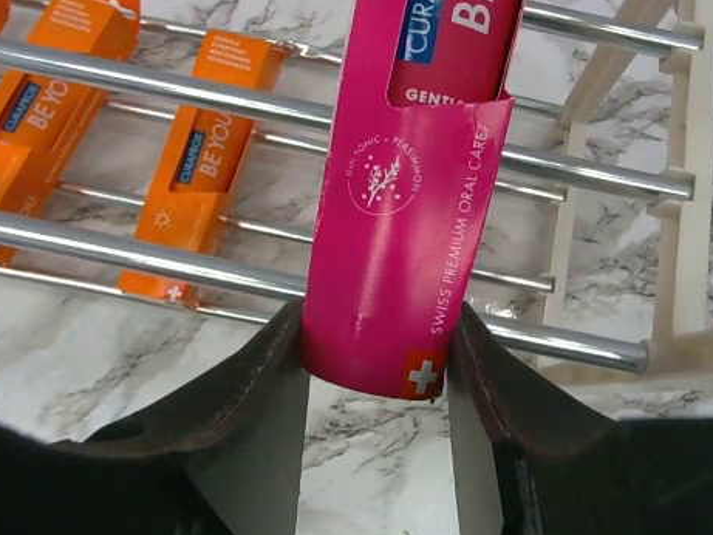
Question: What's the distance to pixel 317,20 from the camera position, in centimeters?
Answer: 42.4

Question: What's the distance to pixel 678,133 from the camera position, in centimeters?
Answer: 20.1

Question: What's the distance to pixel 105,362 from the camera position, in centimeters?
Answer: 37.1

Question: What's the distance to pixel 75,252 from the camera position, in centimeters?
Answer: 19.1

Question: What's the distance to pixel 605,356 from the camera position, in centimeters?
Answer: 18.2

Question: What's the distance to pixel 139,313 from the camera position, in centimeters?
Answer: 37.8

